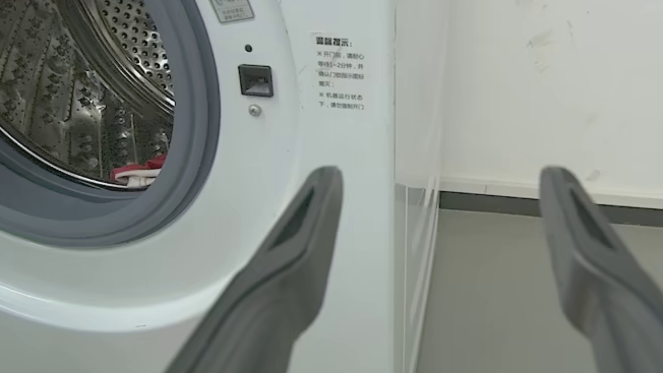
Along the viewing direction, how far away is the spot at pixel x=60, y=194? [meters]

The camera sees the spot at pixel x=60, y=194 at a depth of 0.549 meters.

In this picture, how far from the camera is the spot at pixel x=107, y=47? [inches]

Looking through the camera, the spot at pixel x=107, y=47 is about 34.0 inches away.

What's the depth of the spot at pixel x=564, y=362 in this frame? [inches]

The range from the camera to the spot at pixel x=564, y=362 is 27.8 inches.

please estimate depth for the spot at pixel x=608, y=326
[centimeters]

The range from the camera to the spot at pixel x=608, y=326 is 7.2 centimeters.

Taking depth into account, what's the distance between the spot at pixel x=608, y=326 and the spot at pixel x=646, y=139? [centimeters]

The segment joining the spot at pixel x=608, y=326 and the spot at pixel x=646, y=139 has a length of 96.3 centimeters.

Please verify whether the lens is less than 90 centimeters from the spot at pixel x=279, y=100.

yes

